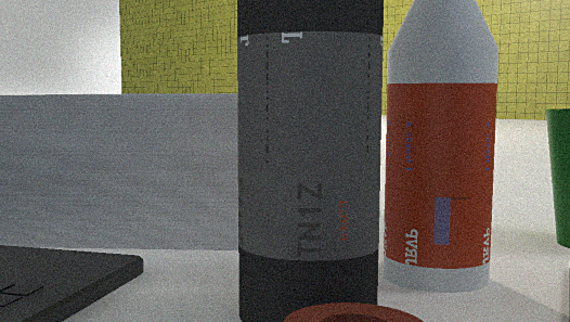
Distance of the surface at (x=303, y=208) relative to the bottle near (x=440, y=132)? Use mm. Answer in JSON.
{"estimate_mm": 120}
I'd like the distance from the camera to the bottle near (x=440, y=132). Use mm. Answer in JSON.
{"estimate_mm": 396}
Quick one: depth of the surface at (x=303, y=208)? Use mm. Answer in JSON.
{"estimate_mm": 319}
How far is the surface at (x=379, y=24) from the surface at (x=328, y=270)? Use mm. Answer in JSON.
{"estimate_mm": 125}
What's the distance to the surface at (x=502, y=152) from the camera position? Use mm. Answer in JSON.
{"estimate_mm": 1352}
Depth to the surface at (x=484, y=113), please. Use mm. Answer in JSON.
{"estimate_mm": 401}
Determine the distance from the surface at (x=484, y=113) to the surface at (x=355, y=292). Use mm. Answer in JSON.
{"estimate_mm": 145}
